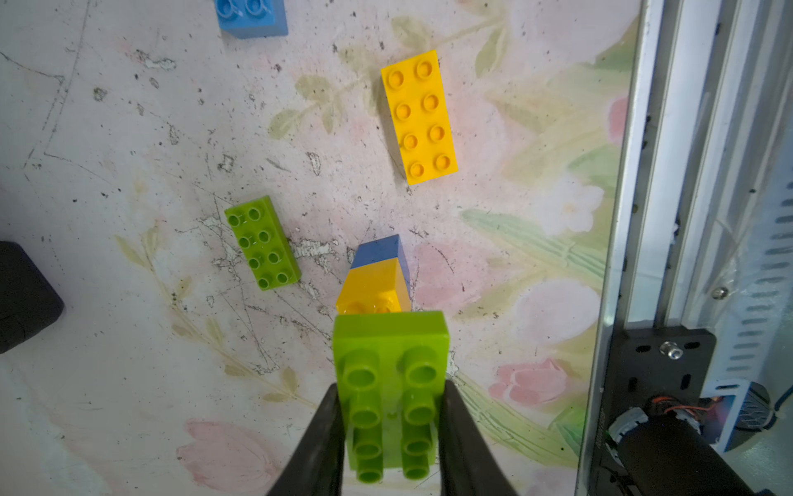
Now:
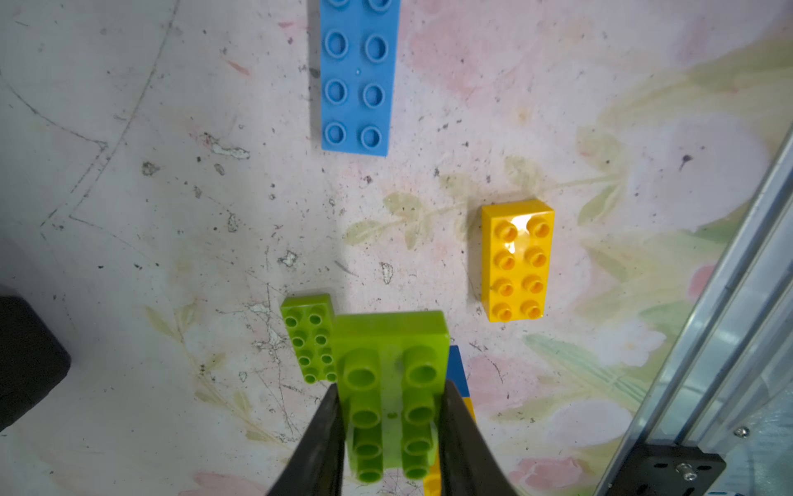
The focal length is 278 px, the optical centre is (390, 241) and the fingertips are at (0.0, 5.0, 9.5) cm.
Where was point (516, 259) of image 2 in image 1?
[411, 106]
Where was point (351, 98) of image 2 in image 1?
out of view
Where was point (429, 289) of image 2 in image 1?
[357, 175]
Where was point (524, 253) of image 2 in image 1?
[419, 100]
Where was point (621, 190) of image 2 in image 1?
[508, 32]
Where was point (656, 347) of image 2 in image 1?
[598, 205]
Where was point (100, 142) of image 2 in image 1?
[58, 77]
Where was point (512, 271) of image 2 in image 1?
[411, 120]
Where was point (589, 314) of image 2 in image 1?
[517, 176]
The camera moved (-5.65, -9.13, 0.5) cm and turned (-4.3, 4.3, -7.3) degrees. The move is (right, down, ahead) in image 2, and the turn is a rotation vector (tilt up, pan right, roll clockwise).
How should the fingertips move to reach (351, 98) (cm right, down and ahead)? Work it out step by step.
Match in image 1: out of view, so can't triangulate
Depth by eye ≈ 12.2 cm
Right of the camera ≈ -1.7 cm
Down from the camera ≈ -5.9 cm
From the fingertips = (right, down, depth) - fingertips = (-1.7, -5.9, 12.2) - (0.0, 5.0, 9.5) = (-1.7, -10.9, 2.7) cm
Between the fingers? no
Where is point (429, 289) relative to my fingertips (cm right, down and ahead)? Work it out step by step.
Match in image 1: (357, 175)
Lens distortion: small
Corrected for the turn = (357, 175) rotated by (4.3, -4.3, 7.3) degrees = (345, 147)
Parallax in y = 147 - 289 = -142 px
Pixels from centre = 147 - 241 = -94 px
Depth = (focal length * move down - pixels from centre * move ahead) / parallax = (278 * (-9.13) - (-94) * 0.5) / (-142) = (-2538.14 - (-47)) / (-142) = -2491.14 / (-142) = 17.5 cm
Right of the camera ≈ 2.4 cm
Down from the camera ≈ 2.8 cm
From the fingertips = (right, down, depth) - fingertips = (2.4, 2.8, 17.5) - (0.0, 5.0, 9.5) = (2.4, -2.2, 8.0) cm
Between the fingers? no
